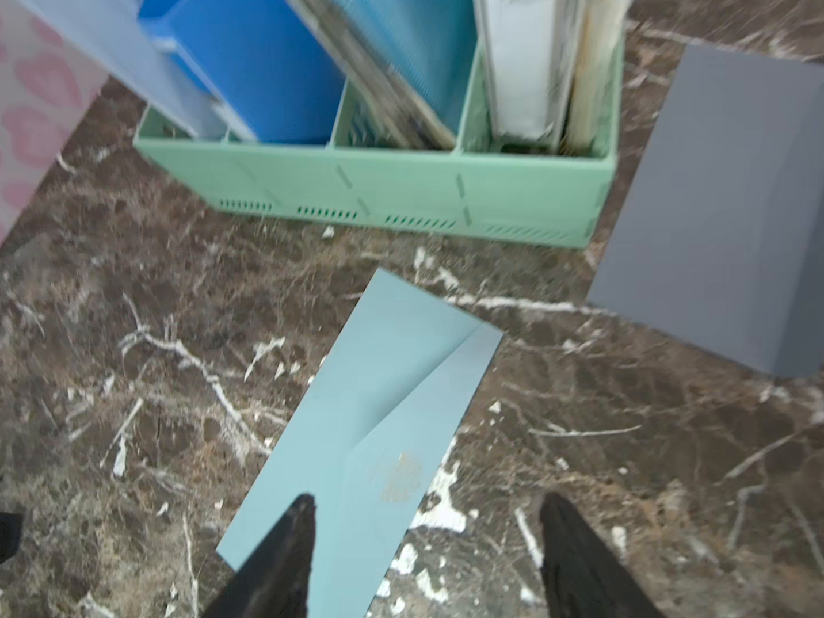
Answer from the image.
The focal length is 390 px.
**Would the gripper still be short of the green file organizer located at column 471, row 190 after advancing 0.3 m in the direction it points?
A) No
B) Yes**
A) No

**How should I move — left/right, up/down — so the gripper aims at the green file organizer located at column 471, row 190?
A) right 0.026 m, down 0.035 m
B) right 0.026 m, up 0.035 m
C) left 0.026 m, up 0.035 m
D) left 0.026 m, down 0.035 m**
B) right 0.026 m, up 0.035 m

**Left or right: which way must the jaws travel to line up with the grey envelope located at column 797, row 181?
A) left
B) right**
B) right

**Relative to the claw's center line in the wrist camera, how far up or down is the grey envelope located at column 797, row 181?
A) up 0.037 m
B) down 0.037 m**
A) up 0.037 m

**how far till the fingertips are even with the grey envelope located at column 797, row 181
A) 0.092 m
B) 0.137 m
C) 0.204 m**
C) 0.204 m

